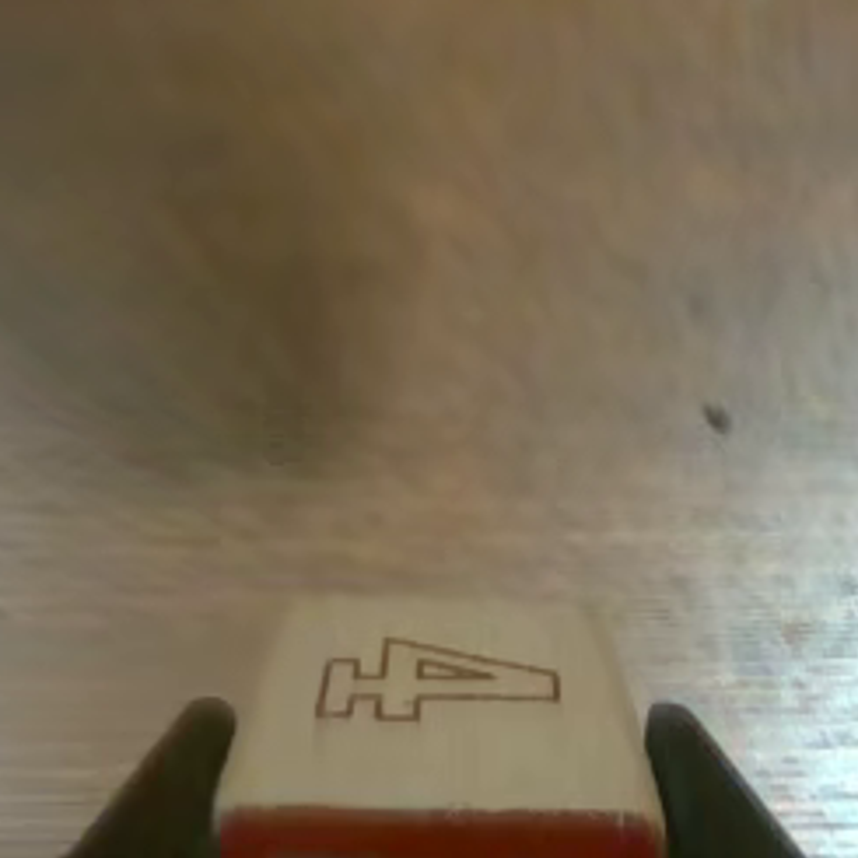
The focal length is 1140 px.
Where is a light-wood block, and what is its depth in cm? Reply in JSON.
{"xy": [439, 821], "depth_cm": 6.6}
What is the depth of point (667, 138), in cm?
11.6
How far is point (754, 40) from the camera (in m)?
0.113
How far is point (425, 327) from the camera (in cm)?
12.2
